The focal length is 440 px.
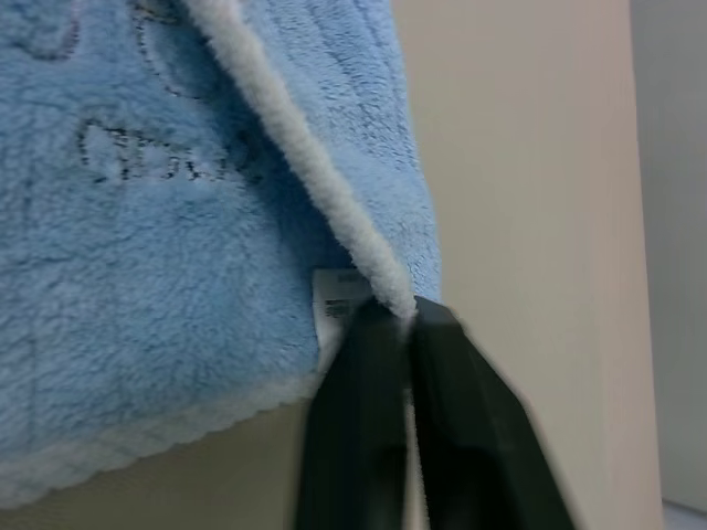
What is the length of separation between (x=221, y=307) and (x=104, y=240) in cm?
2.3

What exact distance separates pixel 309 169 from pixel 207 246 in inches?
0.98

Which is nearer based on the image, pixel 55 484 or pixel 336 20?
pixel 55 484

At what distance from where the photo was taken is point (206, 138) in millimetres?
81

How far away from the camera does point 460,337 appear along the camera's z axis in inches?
2.99

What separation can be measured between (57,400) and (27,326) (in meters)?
0.012

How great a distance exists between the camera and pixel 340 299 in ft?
0.302

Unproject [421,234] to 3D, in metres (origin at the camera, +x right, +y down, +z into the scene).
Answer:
(0.021, -0.008, 0.124)

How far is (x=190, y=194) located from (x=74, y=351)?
0.032 m

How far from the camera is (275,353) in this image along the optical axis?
0.290 ft

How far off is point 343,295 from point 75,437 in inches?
2.07

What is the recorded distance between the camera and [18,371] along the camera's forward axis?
0.062 meters

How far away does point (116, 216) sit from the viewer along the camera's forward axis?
0.071 m

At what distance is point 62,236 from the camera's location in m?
0.066

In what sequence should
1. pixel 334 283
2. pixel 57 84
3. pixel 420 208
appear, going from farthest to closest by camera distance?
pixel 420 208
pixel 334 283
pixel 57 84

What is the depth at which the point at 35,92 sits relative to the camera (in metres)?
0.064

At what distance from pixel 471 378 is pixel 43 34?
84 mm

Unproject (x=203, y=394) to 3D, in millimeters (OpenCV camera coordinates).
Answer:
(-26, 23, 78)

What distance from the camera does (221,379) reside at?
0.080 metres

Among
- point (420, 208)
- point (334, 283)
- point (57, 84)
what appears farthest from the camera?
point (420, 208)

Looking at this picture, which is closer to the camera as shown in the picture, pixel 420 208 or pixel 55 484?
pixel 55 484

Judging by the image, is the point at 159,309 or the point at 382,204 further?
the point at 382,204

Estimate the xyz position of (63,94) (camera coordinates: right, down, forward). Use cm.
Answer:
(-4.3, -2.6, 6.6)
